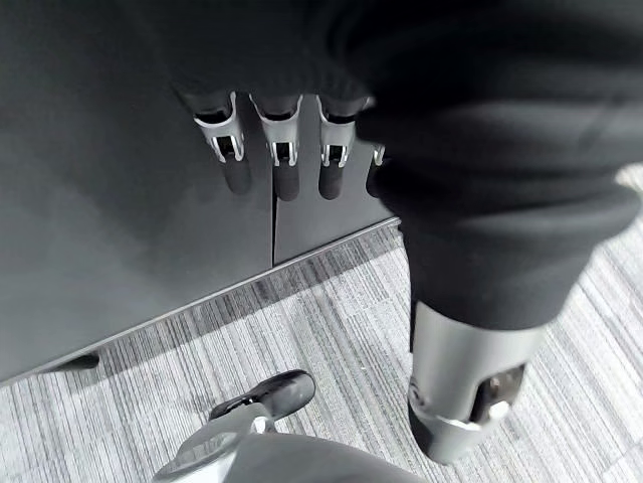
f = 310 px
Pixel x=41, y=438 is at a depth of 55 centimetres.
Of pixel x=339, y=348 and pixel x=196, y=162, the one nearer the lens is pixel x=196, y=162.
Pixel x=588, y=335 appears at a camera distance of 70 centimetres.
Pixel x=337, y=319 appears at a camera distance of 65 centimetres.
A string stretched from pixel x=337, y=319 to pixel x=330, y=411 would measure 17 centimetres.
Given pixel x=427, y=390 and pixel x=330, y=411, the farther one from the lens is pixel x=330, y=411.
